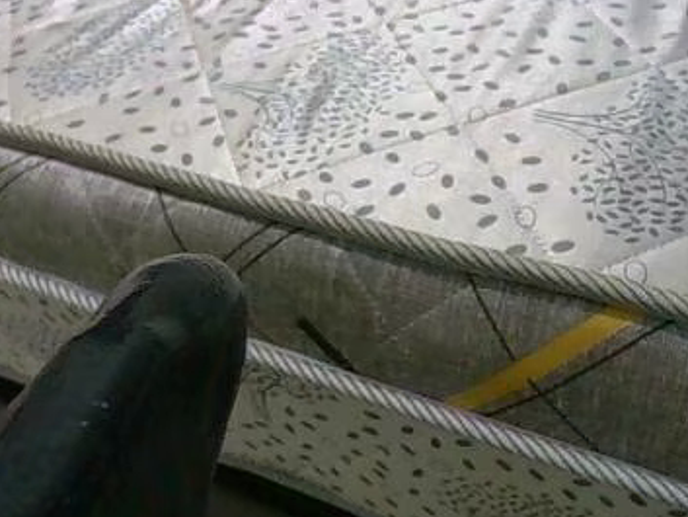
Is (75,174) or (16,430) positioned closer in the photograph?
(16,430)

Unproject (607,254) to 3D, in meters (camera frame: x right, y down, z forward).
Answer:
(0.096, -0.001, 0.279)

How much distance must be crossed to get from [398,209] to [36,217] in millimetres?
184

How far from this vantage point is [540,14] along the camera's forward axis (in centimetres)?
39.9

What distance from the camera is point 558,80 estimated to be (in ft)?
1.17

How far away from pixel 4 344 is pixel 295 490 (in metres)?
0.20

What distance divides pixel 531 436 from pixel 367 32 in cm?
22.8

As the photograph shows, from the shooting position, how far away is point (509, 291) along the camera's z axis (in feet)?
0.94

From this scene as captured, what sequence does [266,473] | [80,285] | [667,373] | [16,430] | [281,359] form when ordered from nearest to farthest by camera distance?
[16,430]
[667,373]
[281,359]
[80,285]
[266,473]

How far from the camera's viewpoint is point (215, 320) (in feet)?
0.30

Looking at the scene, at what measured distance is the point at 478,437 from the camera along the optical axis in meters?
0.30

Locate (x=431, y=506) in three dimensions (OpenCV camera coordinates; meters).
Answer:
(0.043, 0.123, 0.388)

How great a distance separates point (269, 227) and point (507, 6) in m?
0.18

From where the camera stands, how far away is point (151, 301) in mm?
85

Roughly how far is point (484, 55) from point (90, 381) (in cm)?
34.2

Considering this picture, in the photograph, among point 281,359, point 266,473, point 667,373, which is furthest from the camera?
point 266,473

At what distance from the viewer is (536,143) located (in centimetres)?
32.7

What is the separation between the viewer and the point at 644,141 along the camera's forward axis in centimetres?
31.5

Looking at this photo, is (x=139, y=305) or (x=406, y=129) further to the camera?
(x=406, y=129)

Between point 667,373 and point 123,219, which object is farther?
point 123,219

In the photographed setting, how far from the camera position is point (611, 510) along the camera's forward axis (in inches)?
12.15

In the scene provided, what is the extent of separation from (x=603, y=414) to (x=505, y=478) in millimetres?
72

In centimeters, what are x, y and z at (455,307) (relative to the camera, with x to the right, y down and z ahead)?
(4.2, 1.8, 29.5)
